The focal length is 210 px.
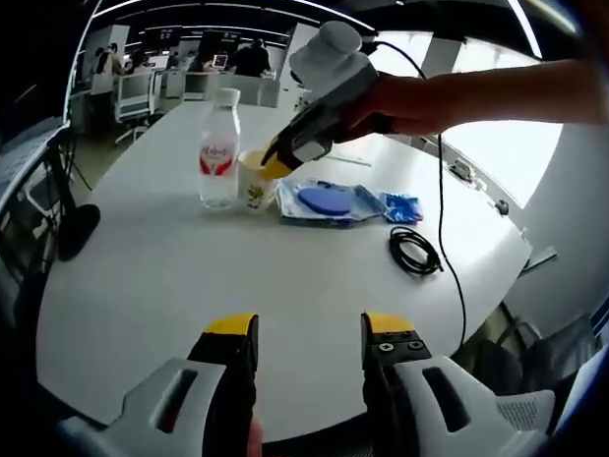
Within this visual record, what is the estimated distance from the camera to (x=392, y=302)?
252 millimetres

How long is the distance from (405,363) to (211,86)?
48.03 inches

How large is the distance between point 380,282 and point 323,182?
0.243 meters

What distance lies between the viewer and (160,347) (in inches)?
5.33

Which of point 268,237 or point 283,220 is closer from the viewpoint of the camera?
point 268,237

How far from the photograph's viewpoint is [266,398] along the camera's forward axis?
13.5 cm

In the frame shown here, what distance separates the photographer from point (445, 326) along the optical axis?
0.769 ft

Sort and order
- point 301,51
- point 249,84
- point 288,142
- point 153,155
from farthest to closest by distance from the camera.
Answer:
point 249,84, point 153,155, point 288,142, point 301,51

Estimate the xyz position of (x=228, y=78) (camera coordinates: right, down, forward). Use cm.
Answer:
(-41.1, -79.6, 83.8)

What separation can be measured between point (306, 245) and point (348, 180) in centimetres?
27.0

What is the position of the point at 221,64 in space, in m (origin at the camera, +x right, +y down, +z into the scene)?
(-1.290, -2.492, 2.244)

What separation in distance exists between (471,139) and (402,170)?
217.4 centimetres

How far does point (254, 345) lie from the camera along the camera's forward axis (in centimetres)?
9.2

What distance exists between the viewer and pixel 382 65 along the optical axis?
293.1cm

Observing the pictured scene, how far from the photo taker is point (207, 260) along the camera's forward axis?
0.225m

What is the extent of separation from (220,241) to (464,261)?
505mm

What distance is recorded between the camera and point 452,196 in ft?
2.420

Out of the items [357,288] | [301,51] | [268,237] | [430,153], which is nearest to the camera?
[301,51]

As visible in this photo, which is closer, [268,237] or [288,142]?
[288,142]

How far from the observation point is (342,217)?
344 mm

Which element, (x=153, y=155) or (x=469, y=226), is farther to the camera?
(x=469, y=226)

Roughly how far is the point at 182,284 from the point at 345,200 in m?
0.308

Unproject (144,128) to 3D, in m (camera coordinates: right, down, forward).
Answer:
(-2.066, -1.261, 1.826)
